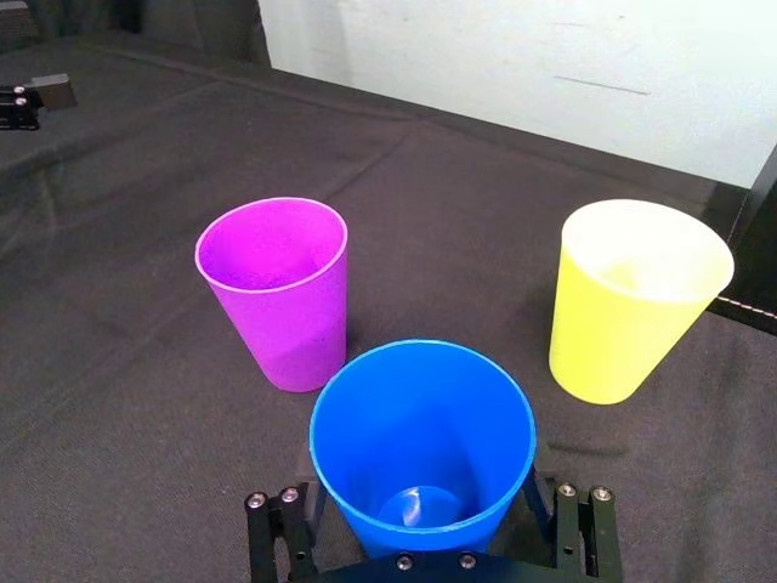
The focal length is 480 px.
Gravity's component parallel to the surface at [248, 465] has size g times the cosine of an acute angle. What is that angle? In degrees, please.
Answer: 90
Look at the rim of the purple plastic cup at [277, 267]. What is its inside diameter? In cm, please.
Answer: 5.9
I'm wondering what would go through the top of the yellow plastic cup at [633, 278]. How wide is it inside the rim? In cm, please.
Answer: 5.7
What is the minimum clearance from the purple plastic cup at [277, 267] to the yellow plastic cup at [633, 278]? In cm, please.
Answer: 8.6
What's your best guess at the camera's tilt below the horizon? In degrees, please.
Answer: 44
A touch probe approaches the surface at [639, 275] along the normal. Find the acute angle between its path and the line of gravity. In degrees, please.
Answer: 84
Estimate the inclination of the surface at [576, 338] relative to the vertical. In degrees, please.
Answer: 7
